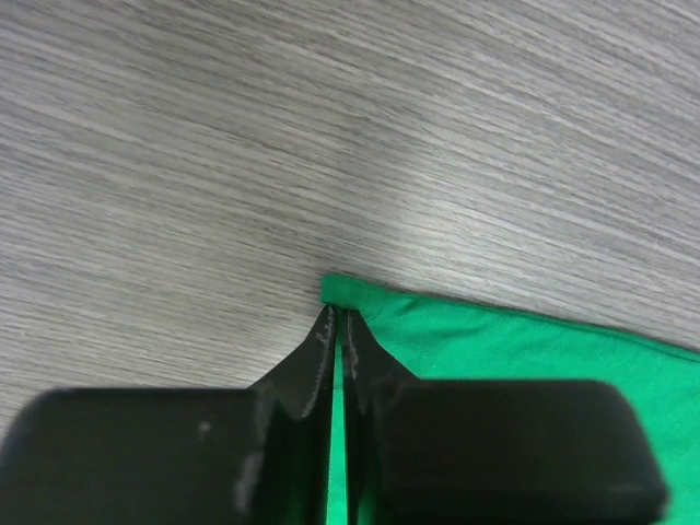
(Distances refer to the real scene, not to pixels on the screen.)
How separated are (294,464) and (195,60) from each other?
0.374ft

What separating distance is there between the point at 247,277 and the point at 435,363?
0.08 metres

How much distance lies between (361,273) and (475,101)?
6.6 cm

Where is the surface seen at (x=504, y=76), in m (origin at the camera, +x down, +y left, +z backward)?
(-0.058, -0.047, -0.131)

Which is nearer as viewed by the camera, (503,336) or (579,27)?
(579,27)

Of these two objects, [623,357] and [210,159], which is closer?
[210,159]

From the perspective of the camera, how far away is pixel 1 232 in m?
0.13

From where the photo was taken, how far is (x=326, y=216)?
0.14m

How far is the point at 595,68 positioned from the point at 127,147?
145 mm

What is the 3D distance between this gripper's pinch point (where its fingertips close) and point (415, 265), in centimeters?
3.1

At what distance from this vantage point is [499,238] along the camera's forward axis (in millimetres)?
150

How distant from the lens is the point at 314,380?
85mm

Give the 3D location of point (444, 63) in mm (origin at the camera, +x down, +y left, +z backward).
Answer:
(-60, -28, -128)

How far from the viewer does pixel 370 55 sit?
0.12m

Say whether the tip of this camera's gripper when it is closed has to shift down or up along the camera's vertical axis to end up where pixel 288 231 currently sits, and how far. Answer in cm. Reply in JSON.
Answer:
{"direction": "up", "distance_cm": 2.9}

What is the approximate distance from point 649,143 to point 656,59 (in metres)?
0.03

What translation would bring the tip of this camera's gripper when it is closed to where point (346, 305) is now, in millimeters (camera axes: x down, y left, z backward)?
(-4, -2, -2)

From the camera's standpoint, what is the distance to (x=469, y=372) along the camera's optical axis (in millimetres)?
167

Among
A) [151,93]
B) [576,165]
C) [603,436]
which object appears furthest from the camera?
[576,165]

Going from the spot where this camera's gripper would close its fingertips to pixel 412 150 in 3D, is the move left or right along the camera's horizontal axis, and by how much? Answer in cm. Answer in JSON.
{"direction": "right", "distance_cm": 2.3}

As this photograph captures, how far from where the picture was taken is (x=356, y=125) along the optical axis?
13.1 centimetres

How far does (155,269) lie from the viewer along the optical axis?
0.460 feet

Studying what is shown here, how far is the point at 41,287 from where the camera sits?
0.14m

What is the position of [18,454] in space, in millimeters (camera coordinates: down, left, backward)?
(14, 24, -30)

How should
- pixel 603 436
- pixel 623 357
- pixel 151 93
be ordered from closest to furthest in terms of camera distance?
pixel 603 436, pixel 151 93, pixel 623 357

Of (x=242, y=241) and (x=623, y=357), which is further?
(x=623, y=357)

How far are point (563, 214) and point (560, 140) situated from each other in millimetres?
26
